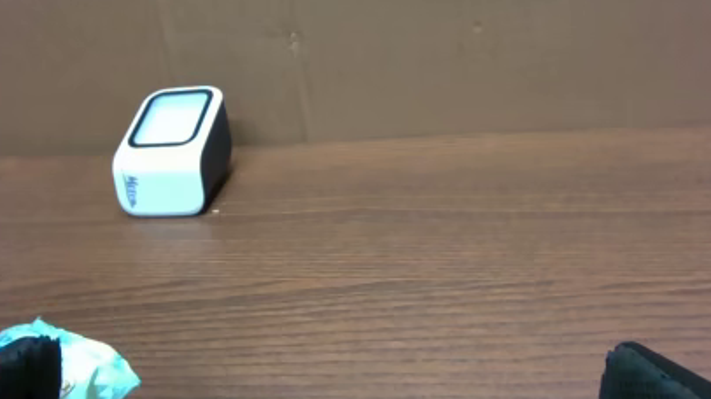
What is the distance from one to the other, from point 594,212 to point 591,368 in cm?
17.0

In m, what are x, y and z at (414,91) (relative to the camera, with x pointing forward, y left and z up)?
(0.606, -0.063, 0.116)

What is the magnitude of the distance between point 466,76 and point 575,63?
0.106m

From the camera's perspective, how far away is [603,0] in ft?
1.751

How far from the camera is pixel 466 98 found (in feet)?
1.972

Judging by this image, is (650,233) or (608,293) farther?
(650,233)

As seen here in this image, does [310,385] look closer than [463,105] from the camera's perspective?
Yes

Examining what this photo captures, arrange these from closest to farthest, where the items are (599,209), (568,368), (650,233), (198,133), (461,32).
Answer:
(568,368)
(650,233)
(599,209)
(198,133)
(461,32)

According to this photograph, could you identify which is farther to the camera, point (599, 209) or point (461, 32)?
point (461, 32)

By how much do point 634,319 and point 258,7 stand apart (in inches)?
17.73

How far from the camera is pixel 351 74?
0.607 metres

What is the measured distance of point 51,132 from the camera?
2.311 ft

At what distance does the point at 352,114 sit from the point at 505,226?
9.43 inches

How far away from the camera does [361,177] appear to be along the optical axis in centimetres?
56.0

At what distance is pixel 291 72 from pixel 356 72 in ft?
0.237

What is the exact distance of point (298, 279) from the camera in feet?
1.405

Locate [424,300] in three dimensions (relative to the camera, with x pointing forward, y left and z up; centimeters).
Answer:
(39.4, -4.7, -6.8)

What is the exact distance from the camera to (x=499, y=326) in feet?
1.197

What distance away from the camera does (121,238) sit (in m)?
0.510

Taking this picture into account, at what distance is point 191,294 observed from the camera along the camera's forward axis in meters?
0.425

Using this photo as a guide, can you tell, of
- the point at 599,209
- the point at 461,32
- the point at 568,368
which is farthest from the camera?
the point at 461,32

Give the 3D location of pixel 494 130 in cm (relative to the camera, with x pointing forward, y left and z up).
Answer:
(61.4, -14.9, 7.5)

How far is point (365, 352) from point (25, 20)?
56.8 cm
